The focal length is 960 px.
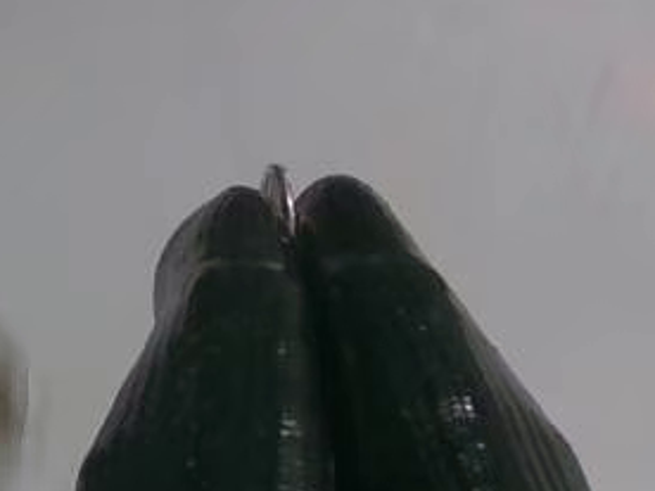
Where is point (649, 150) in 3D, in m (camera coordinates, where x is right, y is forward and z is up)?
(0.103, 0.321, 0.031)

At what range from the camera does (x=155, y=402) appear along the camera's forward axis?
6.7cm

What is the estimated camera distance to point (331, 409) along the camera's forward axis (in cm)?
6.9

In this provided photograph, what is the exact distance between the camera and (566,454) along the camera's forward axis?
0.07 m

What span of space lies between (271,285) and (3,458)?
120 millimetres

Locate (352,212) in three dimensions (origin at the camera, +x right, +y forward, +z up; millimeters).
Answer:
(2, 89, 3)

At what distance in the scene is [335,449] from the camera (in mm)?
67

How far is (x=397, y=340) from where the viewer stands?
70 millimetres

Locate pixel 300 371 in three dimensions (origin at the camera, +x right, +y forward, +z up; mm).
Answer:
(-2, 68, -9)

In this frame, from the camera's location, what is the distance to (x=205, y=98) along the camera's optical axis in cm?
29.7

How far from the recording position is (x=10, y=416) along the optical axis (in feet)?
0.60

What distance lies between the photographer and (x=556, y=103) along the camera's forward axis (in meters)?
0.34

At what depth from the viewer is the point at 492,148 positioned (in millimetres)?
305
